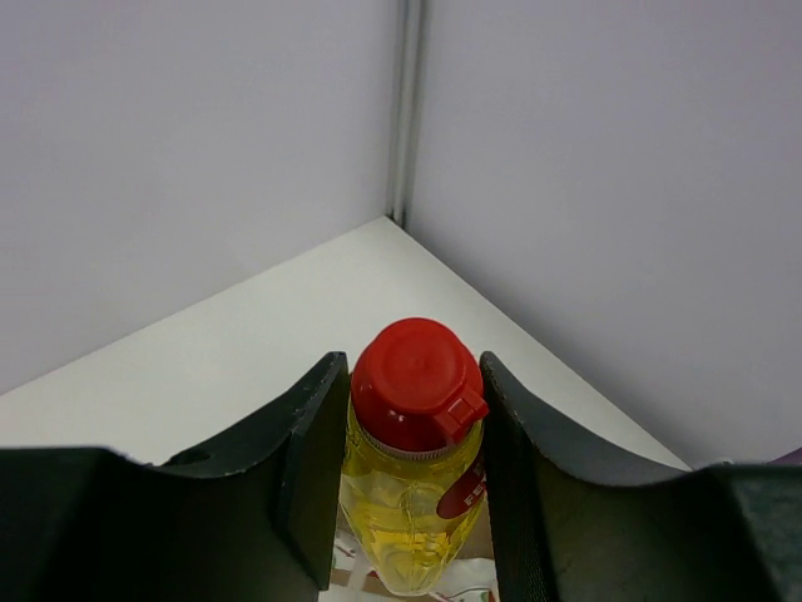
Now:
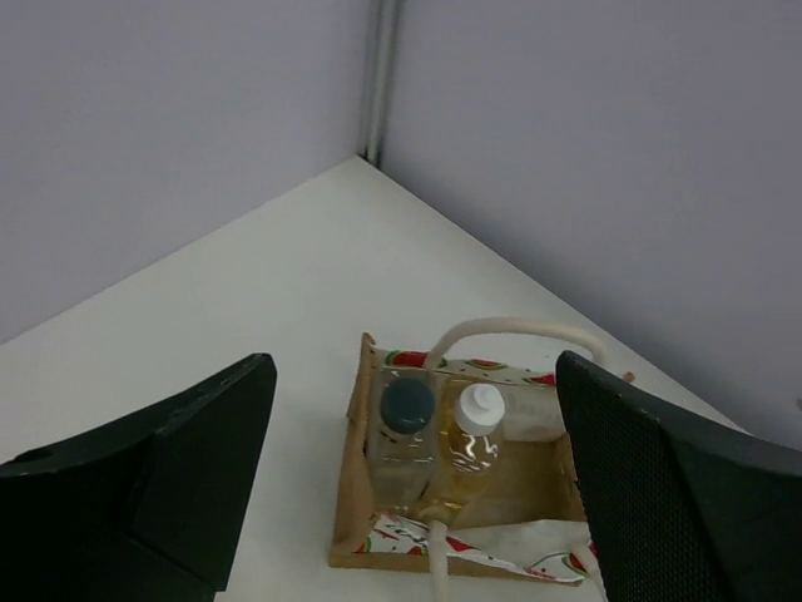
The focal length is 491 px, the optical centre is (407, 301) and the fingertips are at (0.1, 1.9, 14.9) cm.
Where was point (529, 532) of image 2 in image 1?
[464, 567]
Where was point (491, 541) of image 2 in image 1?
[439, 574]
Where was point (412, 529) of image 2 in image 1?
[350, 544]
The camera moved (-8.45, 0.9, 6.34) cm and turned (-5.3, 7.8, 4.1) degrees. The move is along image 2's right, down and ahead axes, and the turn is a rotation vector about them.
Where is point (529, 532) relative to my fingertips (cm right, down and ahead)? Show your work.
Match in image 1: (464, 567)
Lens distortion: small
Without the rotation = (464, 567) rotated by (5.3, -7.8, -4.1) degrees = (412, 507)
Shift in x = 412 - 529 = -117 px
Pixels from centre = 412 - 407 = 5 px
Depth = (focal length × move right - pixels from centre × move ahead) / shift = (491 × (-8.45) - 5 × 6.34) / (-117) = (-4148.95 - 31.7) / (-117) = -4180.65 / (-117) = 35.7 cm
Right of the camera ≈ 9.0 cm
Down from the camera ≈ 16.9 cm
From the fingertips = (right, down, depth) - fingertips = (9.0, 16.9, 35.7) - (0.1, 1.9, 14.9) = (8.9, 15.0, 20.8) cm
Would the fingertips close on that exact spot? no
